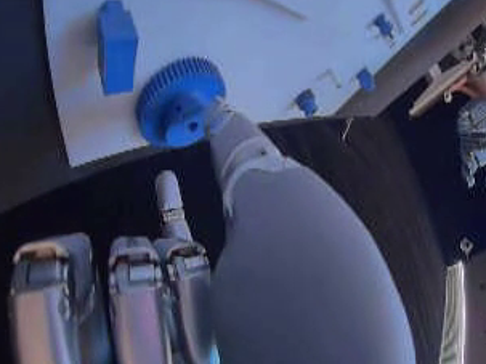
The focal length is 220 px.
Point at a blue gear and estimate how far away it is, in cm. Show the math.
Location: (178, 98)
Edge pixels: (154, 145), (201, 58)
Span in pixels = √((201 − 154)² + (145 − 58)²) = 99 px
Actual span ≈ 5.3 cm
Depth = focal length × actual span ÷ span in pixels = 220 × 5.3 ÷ 99 = 11.8 cm
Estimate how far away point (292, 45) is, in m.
0.14
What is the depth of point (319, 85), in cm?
22.7
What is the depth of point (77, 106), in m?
0.09
